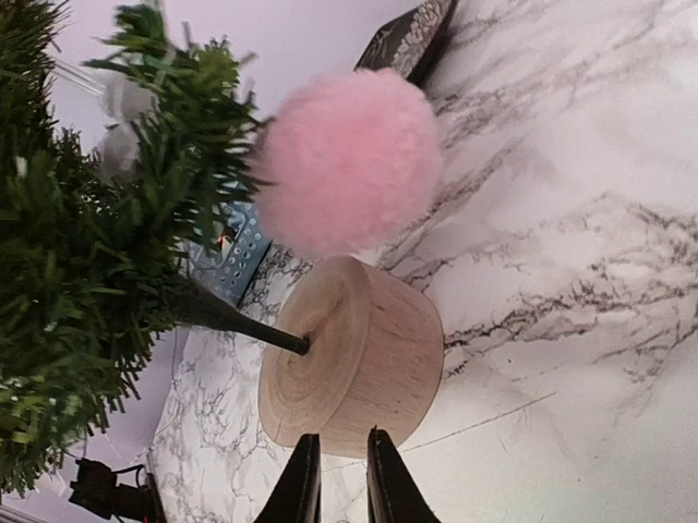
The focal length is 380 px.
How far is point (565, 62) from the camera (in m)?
0.179
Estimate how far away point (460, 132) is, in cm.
24.6
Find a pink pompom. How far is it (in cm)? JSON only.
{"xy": [350, 153], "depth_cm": 9.2}
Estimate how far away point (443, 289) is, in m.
0.198
